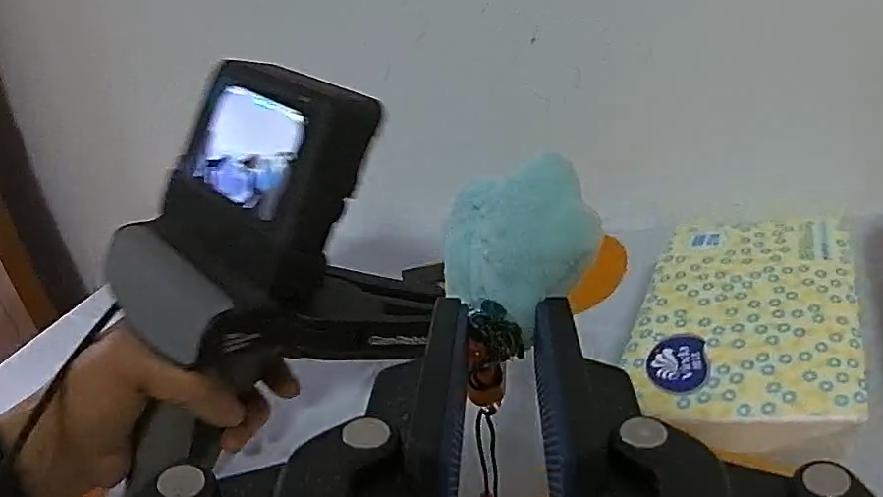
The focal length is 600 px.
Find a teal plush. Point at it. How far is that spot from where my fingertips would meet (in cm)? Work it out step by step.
Where the fingertips would meet: at (498, 325), depth ≈ 12.9 cm
Teal plush: at (524, 235), depth ≈ 12.1 cm
Ahead = object depth - fingertip depth = 12.1 - 12.9 = -0.8 cm
Right of the fingertips ≈ 0.5 cm
Down from the fingertips ≈ -2.1 cm
Distance = √(ahead² + right² + down²) = √((-0.8)² + 0.5² + (-2.1)²) = 2.3 cm
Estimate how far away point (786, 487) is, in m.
0.069
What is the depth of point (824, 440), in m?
0.155
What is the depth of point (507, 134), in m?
0.403
